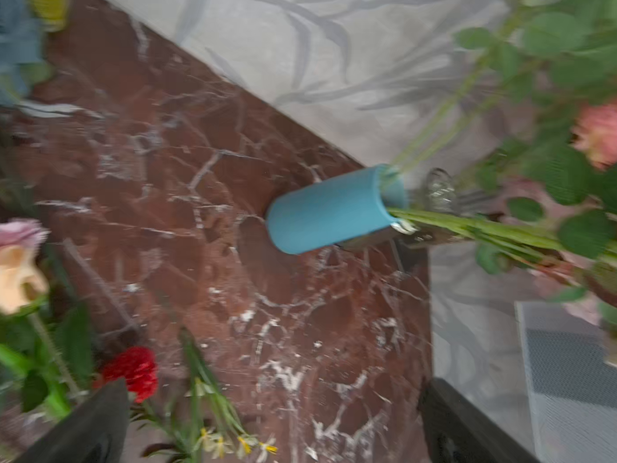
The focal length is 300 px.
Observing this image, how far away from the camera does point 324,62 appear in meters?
0.515

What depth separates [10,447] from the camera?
259 millimetres

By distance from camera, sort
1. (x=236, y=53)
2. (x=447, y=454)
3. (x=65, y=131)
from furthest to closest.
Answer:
1. (x=236, y=53)
2. (x=65, y=131)
3. (x=447, y=454)

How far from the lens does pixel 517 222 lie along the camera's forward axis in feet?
0.883

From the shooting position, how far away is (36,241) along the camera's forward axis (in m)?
0.261

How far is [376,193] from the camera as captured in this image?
368 millimetres

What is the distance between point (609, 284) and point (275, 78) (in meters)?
0.512

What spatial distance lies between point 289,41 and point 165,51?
0.199 meters

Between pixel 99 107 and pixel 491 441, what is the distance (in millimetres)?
472

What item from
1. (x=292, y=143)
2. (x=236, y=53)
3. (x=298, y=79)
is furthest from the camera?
(x=292, y=143)

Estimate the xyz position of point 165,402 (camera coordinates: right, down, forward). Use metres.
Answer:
(-0.181, 0.201, 0.360)

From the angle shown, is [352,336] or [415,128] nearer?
[352,336]

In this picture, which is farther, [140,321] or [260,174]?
[260,174]

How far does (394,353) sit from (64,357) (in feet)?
2.040

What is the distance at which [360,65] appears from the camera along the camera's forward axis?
520mm

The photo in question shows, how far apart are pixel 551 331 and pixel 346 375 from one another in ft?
1.315

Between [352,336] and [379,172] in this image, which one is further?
[352,336]

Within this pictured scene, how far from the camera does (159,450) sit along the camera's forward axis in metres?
0.346

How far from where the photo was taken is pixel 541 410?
0.610m

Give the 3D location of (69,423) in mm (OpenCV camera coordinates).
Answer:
(-59, 44, 68)

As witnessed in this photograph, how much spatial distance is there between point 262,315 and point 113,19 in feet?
1.536

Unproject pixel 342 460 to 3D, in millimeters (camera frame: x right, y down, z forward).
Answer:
(57, 377, 544)

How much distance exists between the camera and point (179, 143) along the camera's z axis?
0.430m
